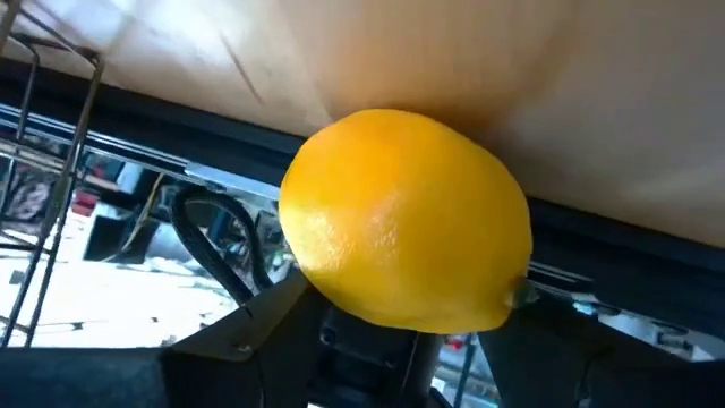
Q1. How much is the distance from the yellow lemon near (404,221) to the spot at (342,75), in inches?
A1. Around 1.5 inches.

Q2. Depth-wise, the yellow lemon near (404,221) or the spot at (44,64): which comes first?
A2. The yellow lemon near (404,221), by the look of it.

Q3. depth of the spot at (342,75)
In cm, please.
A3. About 8.6 centimeters from the camera.

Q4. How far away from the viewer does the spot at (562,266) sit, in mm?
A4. Looks like 126 millimeters.

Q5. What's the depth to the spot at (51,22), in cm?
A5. About 10.9 centimeters from the camera.

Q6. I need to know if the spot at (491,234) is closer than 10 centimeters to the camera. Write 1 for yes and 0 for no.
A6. 1

